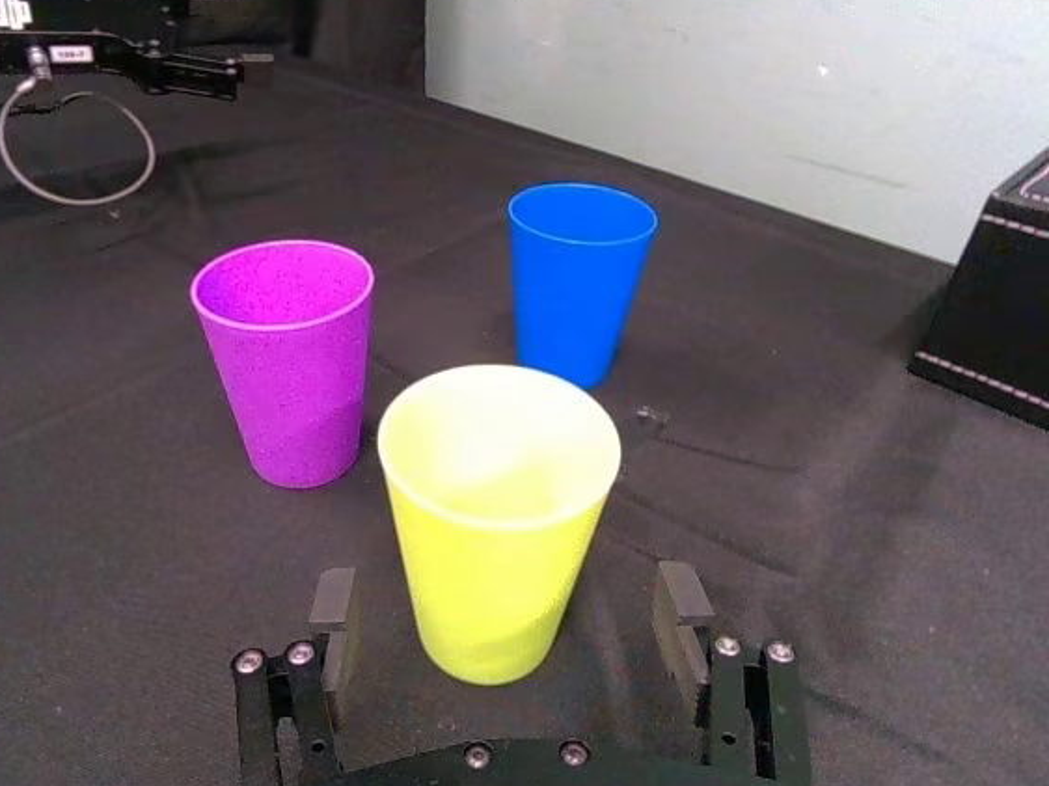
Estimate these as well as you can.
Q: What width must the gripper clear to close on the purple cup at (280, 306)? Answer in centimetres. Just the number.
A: 5.2
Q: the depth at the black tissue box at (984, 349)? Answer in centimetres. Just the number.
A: 33.6
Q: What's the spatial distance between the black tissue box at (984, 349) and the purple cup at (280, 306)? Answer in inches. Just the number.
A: 12.5
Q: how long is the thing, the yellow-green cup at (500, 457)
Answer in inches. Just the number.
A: 3.6
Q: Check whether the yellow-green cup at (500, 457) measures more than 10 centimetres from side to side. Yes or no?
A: no
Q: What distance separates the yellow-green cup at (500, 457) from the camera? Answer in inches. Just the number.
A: 8.9
